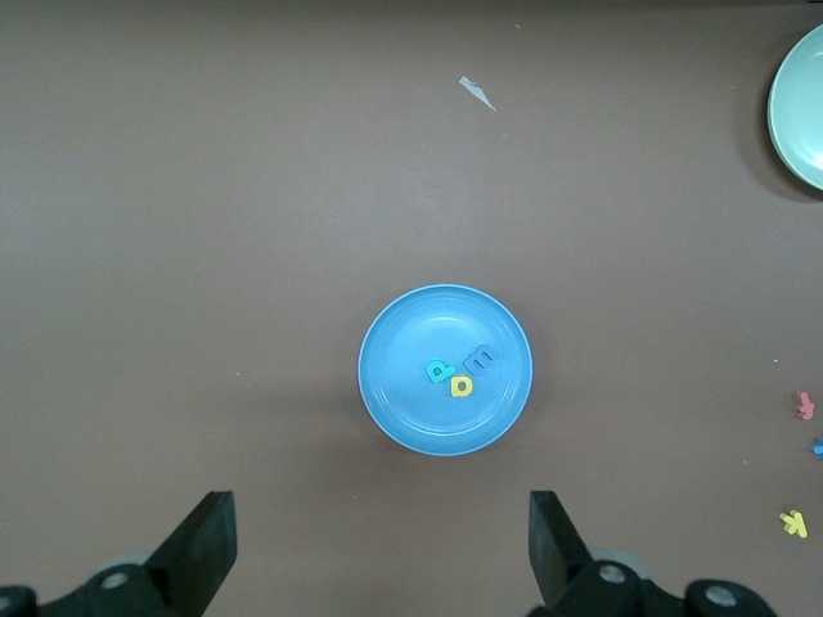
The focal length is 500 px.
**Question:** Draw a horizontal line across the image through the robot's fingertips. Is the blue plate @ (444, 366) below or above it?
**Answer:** above

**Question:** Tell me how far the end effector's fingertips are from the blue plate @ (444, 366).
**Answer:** 41.7 centimeters

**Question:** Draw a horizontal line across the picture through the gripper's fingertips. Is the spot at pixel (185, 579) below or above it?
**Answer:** below

